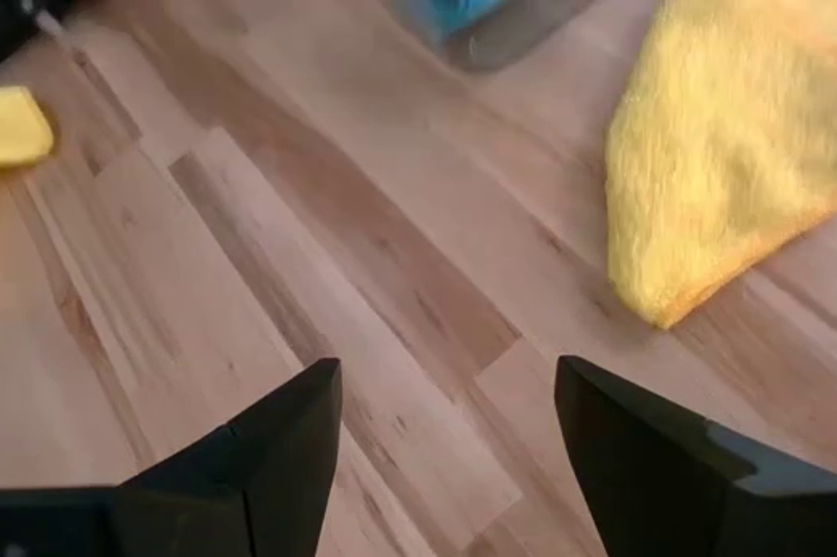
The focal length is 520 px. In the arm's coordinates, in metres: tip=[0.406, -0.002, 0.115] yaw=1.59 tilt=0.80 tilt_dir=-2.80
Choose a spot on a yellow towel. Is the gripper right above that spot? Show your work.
Yellow towel: at (760, 122)
Where the gripper would land: (524, 443)
Gap right in the image ≈ 0.109 m
Gap up in the image ≈ 0.124 m
Image right, in the arm's axes = (cos(yaw), sin(yaw)) = (cos(1.59), sin(1.59)) = (-0.019, 1.000)
Image up, in the arm's axes = (-sin(yaw), cos(yaw)) = (-1.000, -0.019)
Move = gap right · image right + gap up · image up = 0.109 · (-0.019, 1.000) + 0.124 · (-1.000, -0.019) = (-0.126, 0.107) m
Target = tip + move = (0.406, -0.002) + (-0.126, 0.107) = (0.280, 0.105) m
Distance to move = √((-0.126)² + 0.107²) = 0.165 m
Lined up (within 0.02 m)? 0.165 ≥ 0.02, so no
